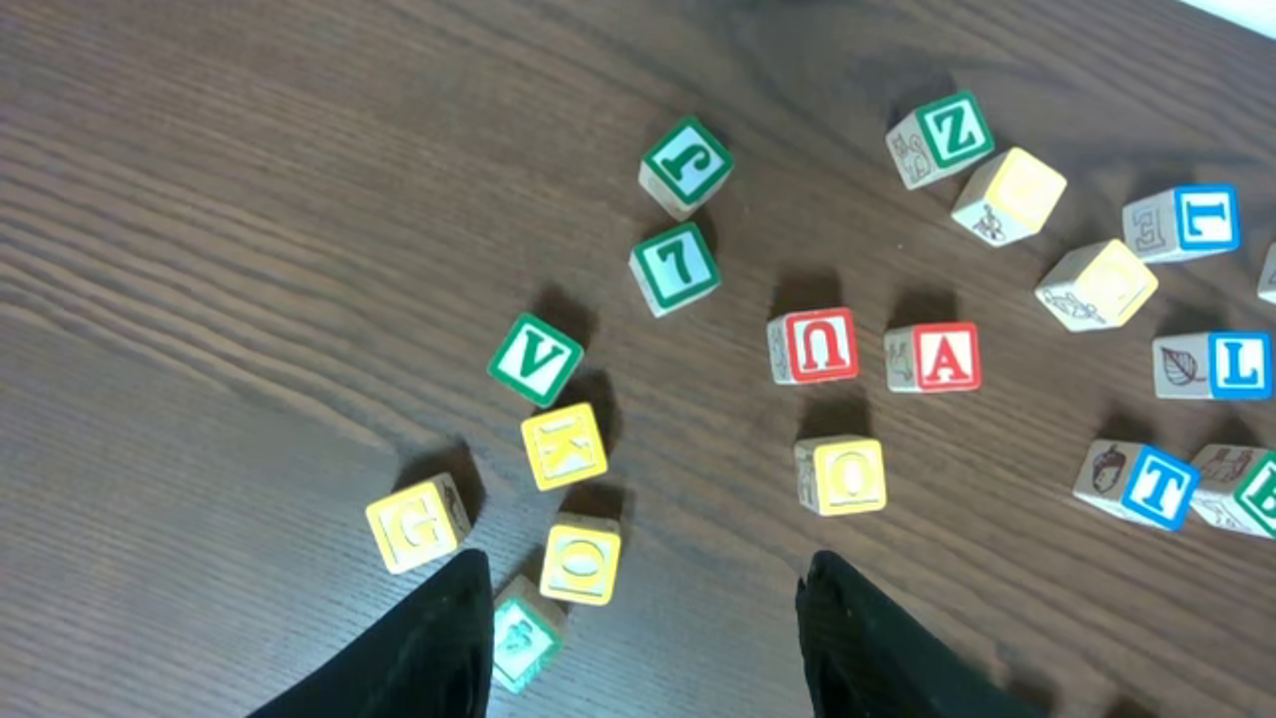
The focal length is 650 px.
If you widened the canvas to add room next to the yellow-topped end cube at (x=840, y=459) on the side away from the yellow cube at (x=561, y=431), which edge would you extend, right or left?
right

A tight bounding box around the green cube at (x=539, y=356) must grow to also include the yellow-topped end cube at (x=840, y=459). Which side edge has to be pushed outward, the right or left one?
right

